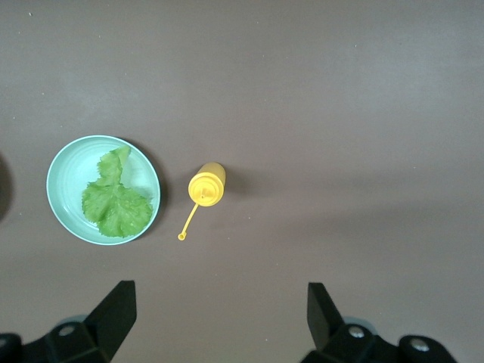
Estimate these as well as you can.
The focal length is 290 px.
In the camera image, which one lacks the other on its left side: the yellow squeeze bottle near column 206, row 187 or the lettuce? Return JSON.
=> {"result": "the lettuce"}
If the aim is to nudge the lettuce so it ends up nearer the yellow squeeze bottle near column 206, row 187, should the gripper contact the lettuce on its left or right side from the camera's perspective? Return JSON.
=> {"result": "left"}
